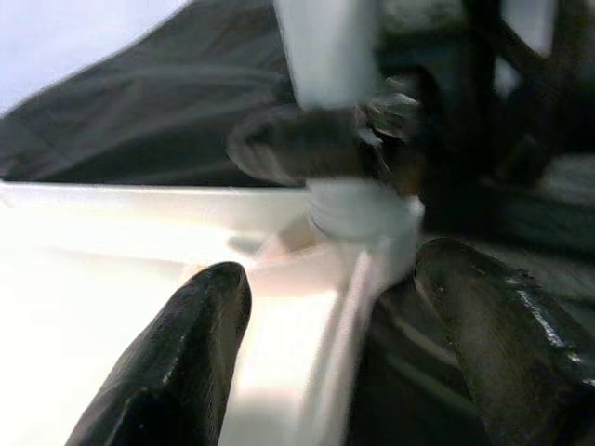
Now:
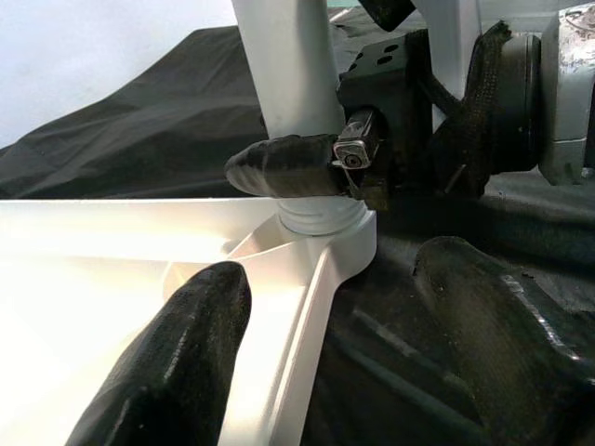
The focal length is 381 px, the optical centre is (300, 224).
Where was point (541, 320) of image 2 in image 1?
on the gripper
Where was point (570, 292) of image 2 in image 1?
out of view
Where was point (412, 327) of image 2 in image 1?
hidden
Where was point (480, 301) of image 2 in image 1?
on the gripper
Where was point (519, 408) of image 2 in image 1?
on the gripper
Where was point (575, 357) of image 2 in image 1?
on the gripper
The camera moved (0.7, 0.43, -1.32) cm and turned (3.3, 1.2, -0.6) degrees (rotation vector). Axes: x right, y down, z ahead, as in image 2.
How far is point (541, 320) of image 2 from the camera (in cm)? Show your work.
Match in image 1: it moves with the camera, so can't triangulate
Estimated depth ~ 6.2 cm
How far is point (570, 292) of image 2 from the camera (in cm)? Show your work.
Match in image 1: out of view, so can't triangulate
Estimated depth ~ 19.1 cm
